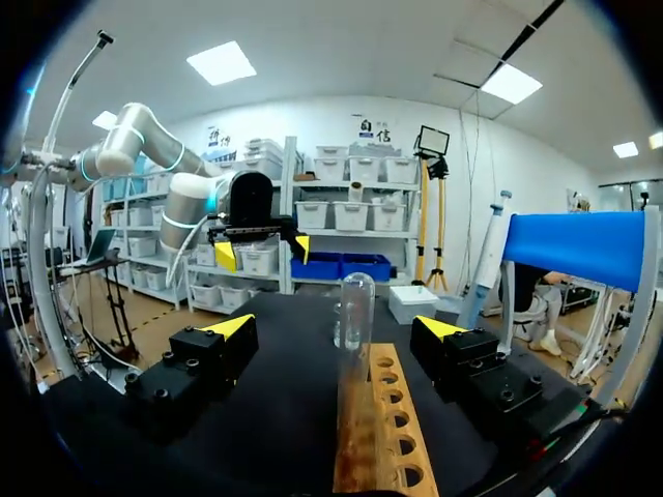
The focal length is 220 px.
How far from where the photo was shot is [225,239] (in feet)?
0.808

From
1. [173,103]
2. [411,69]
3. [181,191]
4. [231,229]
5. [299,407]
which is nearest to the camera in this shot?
[299,407]

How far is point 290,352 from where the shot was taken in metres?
0.371

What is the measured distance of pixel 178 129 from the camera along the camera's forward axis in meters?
2.437

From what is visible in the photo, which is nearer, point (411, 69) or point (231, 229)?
point (231, 229)

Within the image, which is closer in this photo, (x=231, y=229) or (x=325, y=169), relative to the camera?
(x=231, y=229)

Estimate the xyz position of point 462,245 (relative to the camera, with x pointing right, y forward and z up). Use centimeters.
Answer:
(148.3, 225.6, -5.0)

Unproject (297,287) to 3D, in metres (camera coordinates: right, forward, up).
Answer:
(-0.380, 2.135, -0.456)

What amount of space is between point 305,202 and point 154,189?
78.93 inches

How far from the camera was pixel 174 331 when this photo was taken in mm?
1498

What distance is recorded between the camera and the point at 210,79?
1604 millimetres

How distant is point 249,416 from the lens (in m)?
0.195

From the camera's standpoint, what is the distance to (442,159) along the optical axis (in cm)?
171.1

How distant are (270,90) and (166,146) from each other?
2320mm

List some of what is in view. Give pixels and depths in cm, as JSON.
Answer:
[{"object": "tube", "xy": [355, 311], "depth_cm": 11.6}]

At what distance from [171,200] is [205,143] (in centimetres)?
283.4

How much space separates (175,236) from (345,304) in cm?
41.9

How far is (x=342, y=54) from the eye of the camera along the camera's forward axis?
1520 mm
